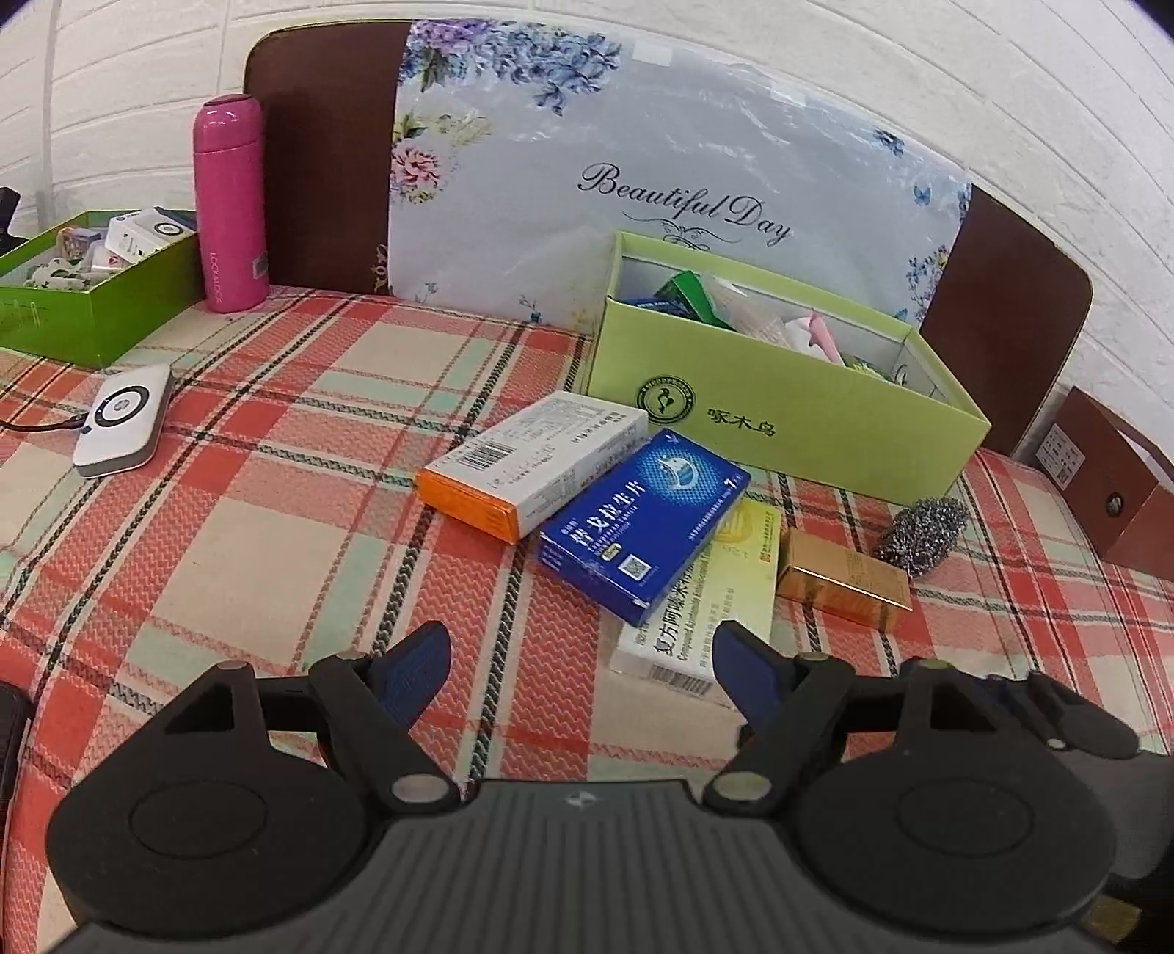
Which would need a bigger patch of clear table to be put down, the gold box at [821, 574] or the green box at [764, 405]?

The green box.

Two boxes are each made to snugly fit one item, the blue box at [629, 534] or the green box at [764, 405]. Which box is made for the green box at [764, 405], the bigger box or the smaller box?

The bigger box.

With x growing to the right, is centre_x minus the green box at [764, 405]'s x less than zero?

Yes.

